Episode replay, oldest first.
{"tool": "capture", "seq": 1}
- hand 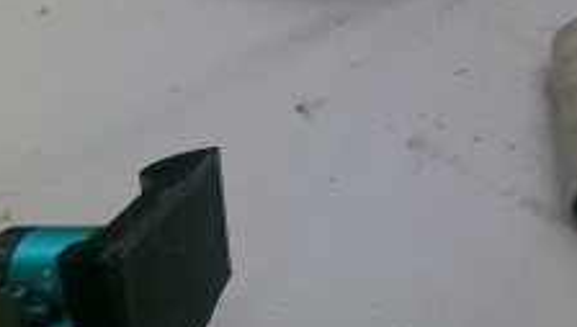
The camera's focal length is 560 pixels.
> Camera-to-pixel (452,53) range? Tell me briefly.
Close to 27.2 centimeters.
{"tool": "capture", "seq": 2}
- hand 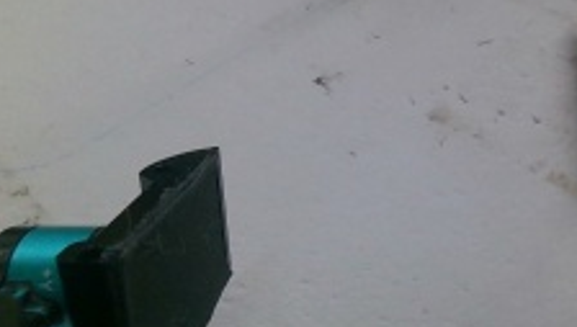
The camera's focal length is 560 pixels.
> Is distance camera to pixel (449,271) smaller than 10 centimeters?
no
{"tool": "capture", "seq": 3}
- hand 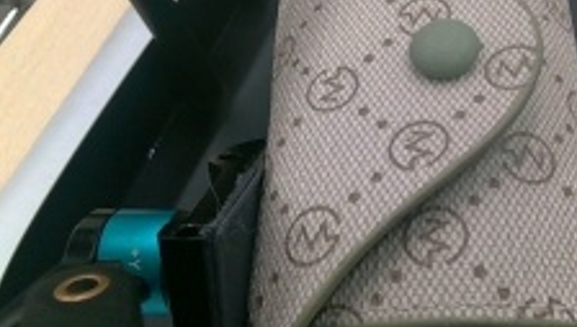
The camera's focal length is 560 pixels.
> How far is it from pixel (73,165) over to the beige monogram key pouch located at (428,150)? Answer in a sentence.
I get 13.7 centimeters.
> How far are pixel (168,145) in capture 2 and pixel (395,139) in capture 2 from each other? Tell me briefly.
Close to 8.3 centimeters.
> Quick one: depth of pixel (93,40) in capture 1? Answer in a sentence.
The depth is 28.9 centimeters.
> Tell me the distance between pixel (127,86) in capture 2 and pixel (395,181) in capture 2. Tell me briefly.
About 11.8 centimeters apart.
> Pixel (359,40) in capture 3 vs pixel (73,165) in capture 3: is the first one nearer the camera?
yes
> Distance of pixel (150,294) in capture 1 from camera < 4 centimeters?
no
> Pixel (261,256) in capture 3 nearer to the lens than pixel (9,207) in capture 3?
yes
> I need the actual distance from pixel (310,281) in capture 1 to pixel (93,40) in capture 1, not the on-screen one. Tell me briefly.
About 17.8 centimeters.
